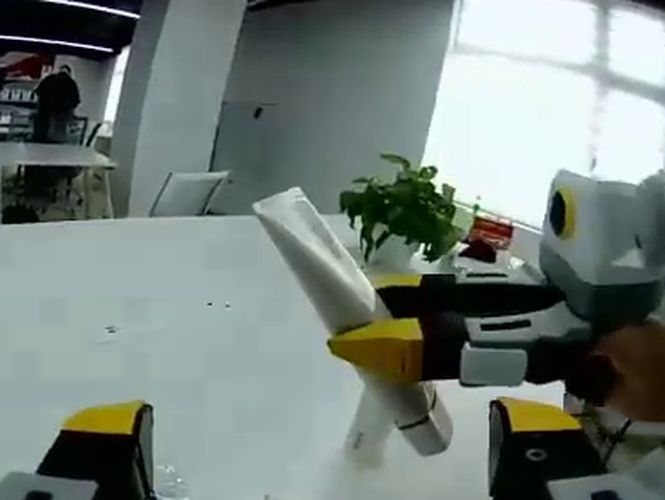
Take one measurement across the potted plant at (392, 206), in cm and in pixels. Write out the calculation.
Physical span: about 33.7 cm
Edge pixels: (365, 178), (441, 255)
Span in the image = sqrt((441 - 365)^2 + (255 - 178)^2) = 108 px
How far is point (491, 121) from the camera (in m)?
2.270
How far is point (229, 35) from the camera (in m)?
2.689
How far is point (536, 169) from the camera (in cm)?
211.1
